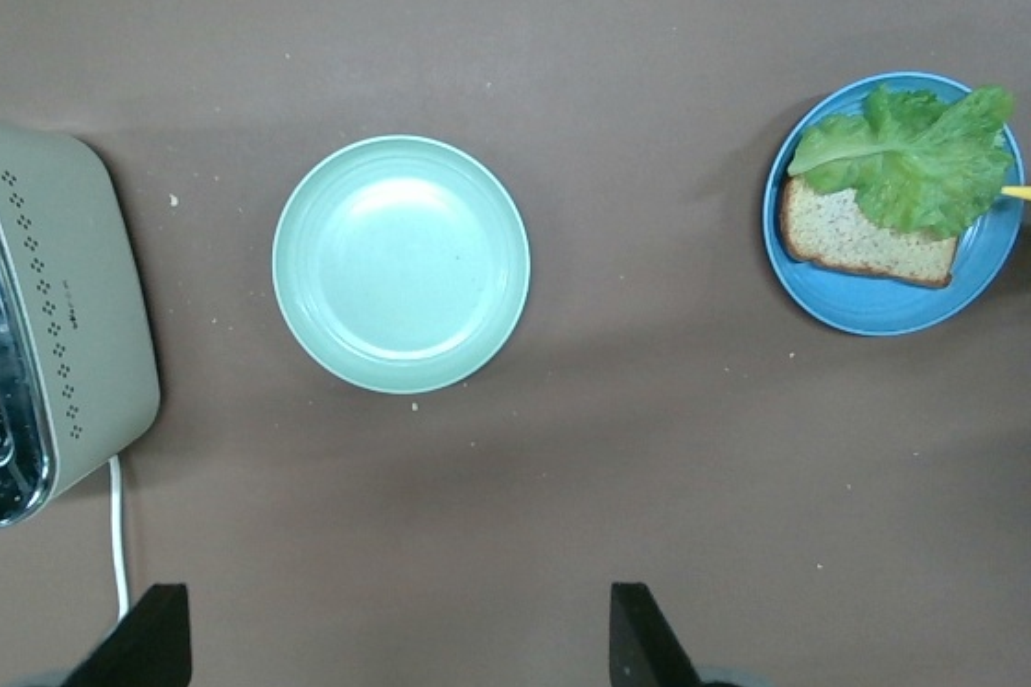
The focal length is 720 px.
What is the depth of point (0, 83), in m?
0.547
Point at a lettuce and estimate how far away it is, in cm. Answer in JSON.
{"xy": [926, 163], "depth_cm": 51.8}
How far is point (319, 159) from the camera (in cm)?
55.7
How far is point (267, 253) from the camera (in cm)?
57.0
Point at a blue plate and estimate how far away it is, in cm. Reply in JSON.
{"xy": [869, 306], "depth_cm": 56.3}
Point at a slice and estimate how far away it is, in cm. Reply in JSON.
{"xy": [829, 232], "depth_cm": 54.6}
